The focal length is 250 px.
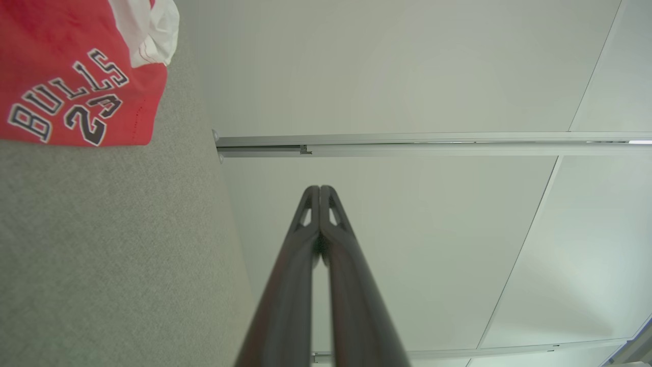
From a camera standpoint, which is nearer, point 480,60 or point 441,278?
point 480,60

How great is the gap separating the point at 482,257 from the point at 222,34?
877 mm

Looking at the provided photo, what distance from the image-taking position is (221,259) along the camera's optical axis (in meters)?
0.37

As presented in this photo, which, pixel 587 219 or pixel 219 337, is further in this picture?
pixel 587 219

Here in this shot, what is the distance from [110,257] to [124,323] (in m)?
0.06

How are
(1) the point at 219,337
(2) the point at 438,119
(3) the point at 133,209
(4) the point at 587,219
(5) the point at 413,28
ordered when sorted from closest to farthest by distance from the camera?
(3) the point at 133,209, (1) the point at 219,337, (5) the point at 413,28, (2) the point at 438,119, (4) the point at 587,219

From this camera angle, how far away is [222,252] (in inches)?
14.69

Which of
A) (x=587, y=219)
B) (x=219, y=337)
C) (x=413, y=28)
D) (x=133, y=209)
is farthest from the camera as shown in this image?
(x=587, y=219)

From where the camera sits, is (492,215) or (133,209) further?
(492,215)

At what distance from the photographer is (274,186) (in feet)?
2.17

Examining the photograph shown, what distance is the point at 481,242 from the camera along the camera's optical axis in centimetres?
69.1

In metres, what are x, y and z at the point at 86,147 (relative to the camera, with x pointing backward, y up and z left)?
(-0.161, 0.020, 0.160)

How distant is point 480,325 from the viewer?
84.6 centimetres

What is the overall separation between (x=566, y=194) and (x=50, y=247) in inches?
36.65

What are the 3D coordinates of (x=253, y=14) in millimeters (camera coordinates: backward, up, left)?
(-483, 319, 141)

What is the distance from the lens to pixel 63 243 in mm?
144

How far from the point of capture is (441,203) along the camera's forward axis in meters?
0.64

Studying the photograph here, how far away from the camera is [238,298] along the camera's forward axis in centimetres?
42.6

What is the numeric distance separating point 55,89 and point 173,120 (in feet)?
0.41

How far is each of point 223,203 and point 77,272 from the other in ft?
0.78

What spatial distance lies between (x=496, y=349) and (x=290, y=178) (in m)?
0.99

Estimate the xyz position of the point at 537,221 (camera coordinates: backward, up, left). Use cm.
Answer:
(-67.0, -12.3, -58.6)

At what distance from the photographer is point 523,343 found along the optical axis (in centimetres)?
86.4
